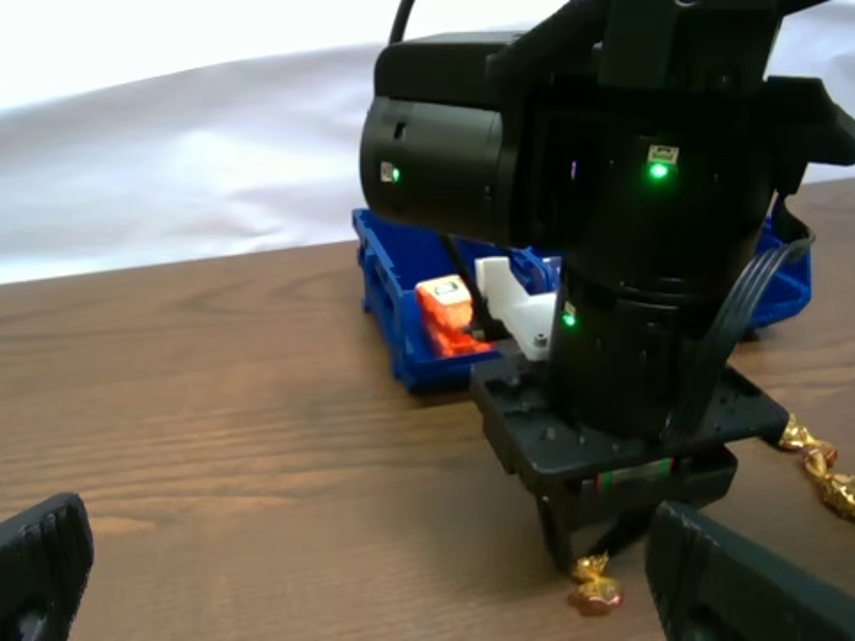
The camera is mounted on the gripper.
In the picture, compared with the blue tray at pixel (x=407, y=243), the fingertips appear lower.
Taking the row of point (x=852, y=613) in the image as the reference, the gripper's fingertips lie above it.
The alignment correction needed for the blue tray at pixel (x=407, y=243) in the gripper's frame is 17 mm right and 88 mm down.
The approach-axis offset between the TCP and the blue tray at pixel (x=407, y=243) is 406 mm.
